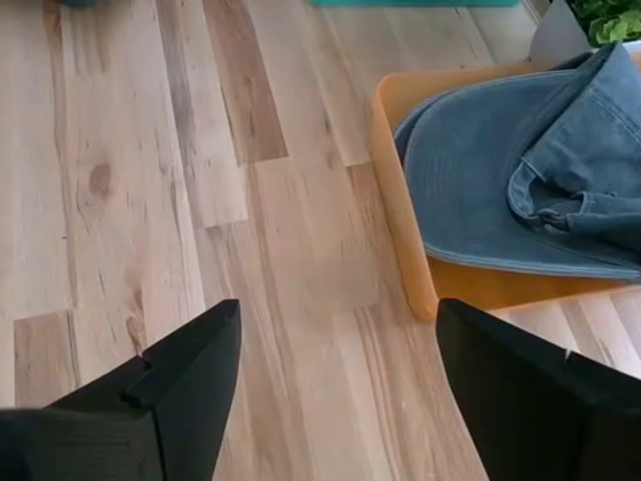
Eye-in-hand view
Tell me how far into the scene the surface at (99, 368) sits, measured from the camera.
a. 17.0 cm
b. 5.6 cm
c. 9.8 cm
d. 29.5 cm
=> d. 29.5 cm
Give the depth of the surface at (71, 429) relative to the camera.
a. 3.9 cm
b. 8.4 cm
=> a. 3.9 cm
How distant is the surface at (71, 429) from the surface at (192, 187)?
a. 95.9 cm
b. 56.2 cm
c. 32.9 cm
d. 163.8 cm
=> c. 32.9 cm
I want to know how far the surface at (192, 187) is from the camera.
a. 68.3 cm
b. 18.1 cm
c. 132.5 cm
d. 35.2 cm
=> d. 35.2 cm
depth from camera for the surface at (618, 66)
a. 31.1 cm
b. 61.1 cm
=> a. 31.1 cm
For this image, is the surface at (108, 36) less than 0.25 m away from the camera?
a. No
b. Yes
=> a. No
